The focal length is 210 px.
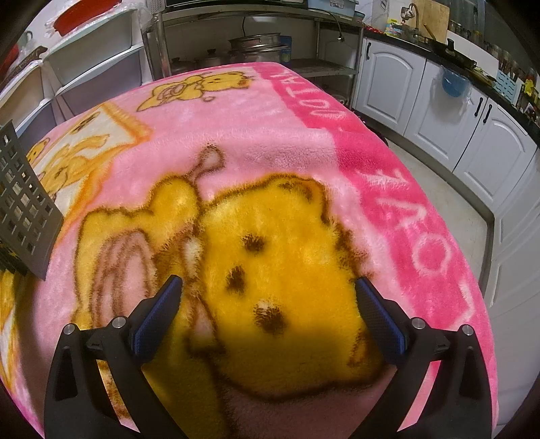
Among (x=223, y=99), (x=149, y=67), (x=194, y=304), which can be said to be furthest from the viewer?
(x=149, y=67)

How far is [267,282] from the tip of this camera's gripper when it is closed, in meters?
0.025

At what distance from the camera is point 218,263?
0.111 meters

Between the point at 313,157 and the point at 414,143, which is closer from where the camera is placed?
the point at 313,157

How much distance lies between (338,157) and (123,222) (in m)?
0.175

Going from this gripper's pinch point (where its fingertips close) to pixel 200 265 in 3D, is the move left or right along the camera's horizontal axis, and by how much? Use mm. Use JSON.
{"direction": "left", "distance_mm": 39}

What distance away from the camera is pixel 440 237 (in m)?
0.117

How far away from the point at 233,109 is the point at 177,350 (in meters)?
0.246

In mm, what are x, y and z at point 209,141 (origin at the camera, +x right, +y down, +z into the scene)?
(-48, -66, 157)

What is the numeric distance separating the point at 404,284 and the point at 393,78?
137.1 centimetres

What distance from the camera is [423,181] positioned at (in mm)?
974

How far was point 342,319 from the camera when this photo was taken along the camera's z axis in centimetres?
9.1

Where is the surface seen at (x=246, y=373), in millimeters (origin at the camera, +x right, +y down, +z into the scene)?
(-10, 70, 77)

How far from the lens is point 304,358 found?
81mm

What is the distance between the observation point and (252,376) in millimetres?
76

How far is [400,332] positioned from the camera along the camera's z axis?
59 millimetres

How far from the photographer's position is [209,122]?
205mm

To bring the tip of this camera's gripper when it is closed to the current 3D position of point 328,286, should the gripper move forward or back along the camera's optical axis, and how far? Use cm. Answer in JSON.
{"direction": "back", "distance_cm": 2.7}

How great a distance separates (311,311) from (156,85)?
0.522 meters

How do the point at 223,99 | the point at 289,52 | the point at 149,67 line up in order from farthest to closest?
1. the point at 289,52
2. the point at 149,67
3. the point at 223,99

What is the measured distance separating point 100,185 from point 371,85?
4.859 feet

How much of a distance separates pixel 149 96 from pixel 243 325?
0.420 meters

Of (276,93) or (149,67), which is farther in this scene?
(149,67)

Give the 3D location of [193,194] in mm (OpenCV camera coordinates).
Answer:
(-53, -20, 141)

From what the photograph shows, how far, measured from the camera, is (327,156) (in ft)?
0.515

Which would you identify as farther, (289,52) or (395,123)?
(395,123)

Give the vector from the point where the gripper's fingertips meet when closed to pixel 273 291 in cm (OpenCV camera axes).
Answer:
(0.2, -0.1, -2.7)
